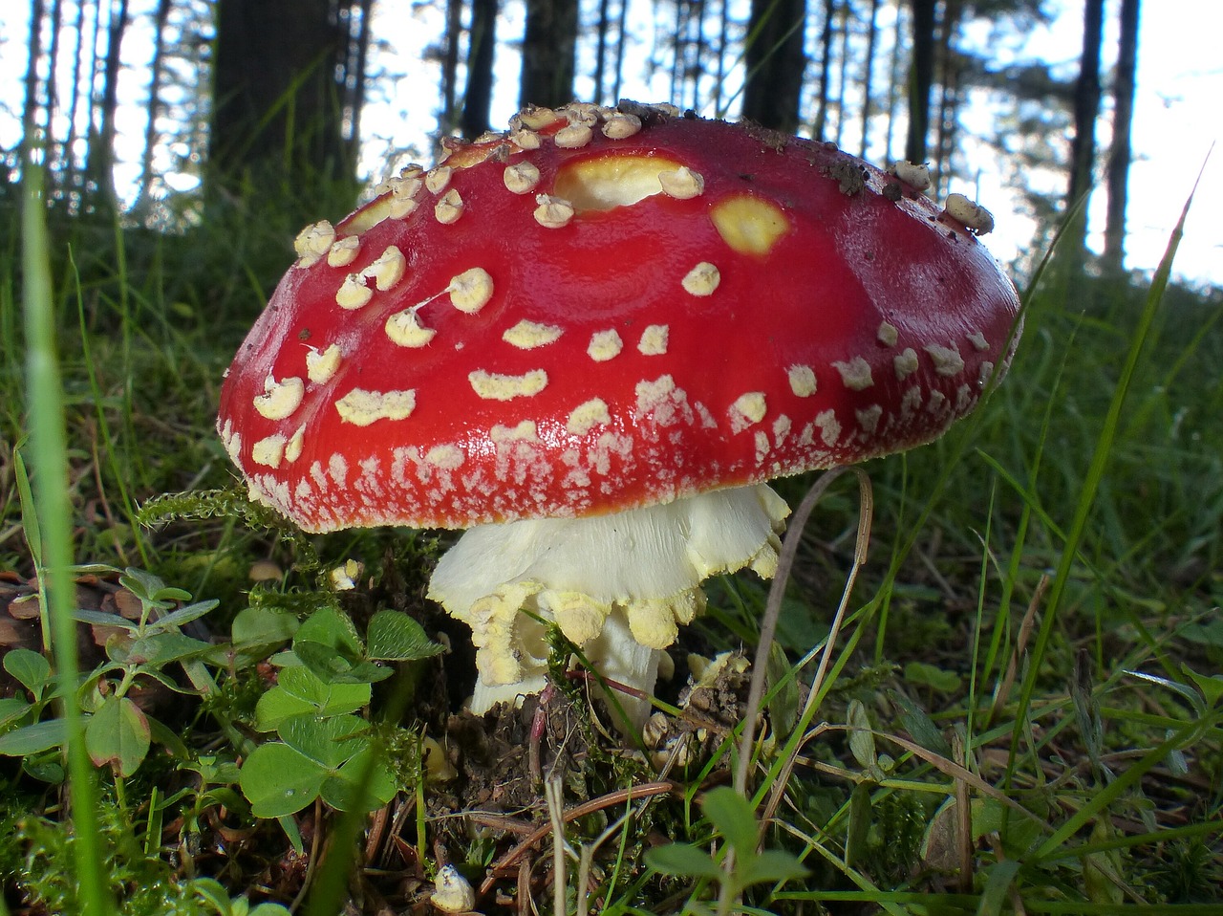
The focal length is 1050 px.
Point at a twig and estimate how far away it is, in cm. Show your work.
Location: (832, 632)
Opposite edges: (768, 820), (866, 475)
Apparent size = √((866 - 768)² + (820 - 475)²) = 359 px
Actual size ≈ 5.4 cm
Depth = focal length · actual size / apparent size = 1050 · 5.4 / 359 = 15.8 cm
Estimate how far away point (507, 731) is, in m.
0.188
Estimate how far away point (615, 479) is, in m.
0.145
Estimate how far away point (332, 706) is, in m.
0.169
